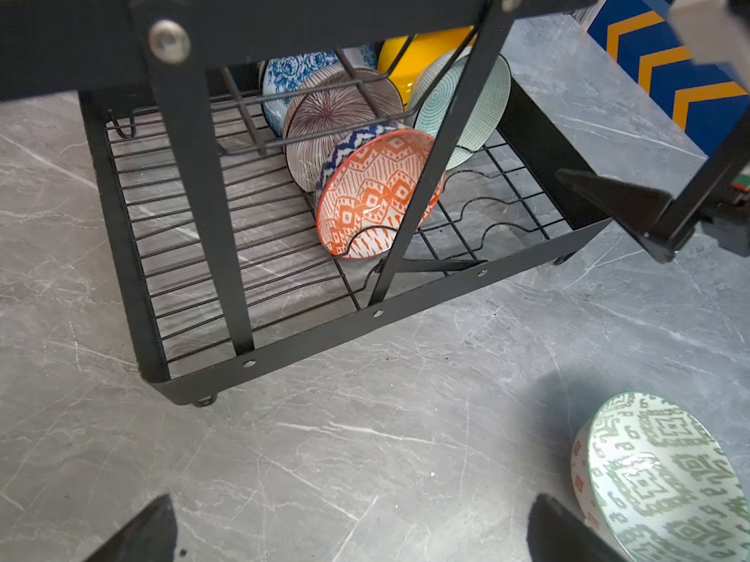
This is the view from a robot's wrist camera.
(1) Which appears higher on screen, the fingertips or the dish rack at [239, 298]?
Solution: The dish rack at [239, 298].
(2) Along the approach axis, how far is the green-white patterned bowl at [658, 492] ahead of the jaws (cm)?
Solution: 13.2cm.
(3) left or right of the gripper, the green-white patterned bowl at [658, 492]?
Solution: Right.
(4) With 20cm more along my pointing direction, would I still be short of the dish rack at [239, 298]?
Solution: No.
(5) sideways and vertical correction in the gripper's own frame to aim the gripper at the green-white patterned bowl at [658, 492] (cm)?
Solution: Right: 24.4cm and down: 16.4cm.
